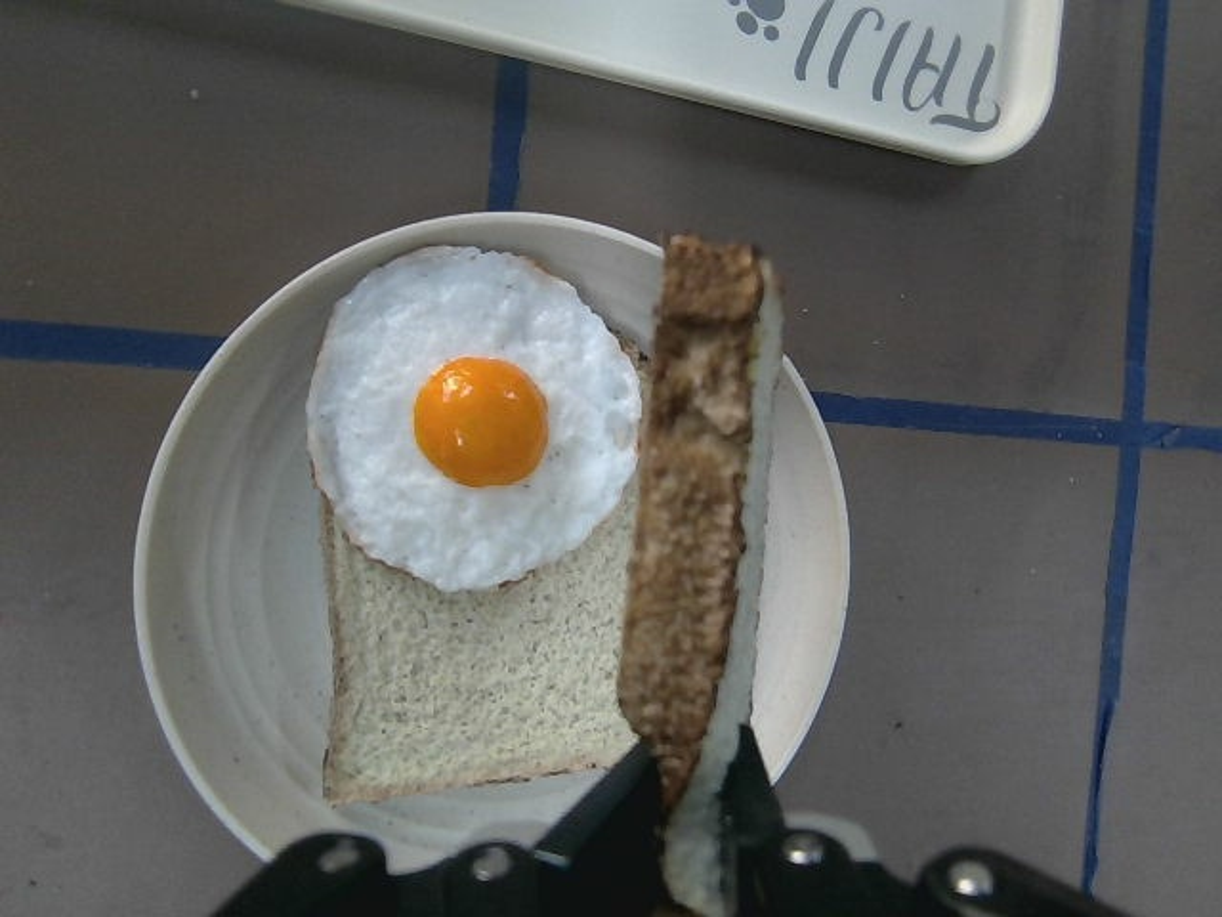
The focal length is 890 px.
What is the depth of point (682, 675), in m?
0.134
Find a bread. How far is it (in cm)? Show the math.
Location: (715, 362)
Opposite edges: (630, 569), (761, 581)
Size in pixels = √((761 - 630)² + (581 - 569)²) = 132 px
True size ≈ 2.0 cm
Distance = focal length × true size / size in pixels = 890 × 2.0 / 132 = 13.5 cm
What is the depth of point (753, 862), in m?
0.113
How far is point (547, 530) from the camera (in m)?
0.245
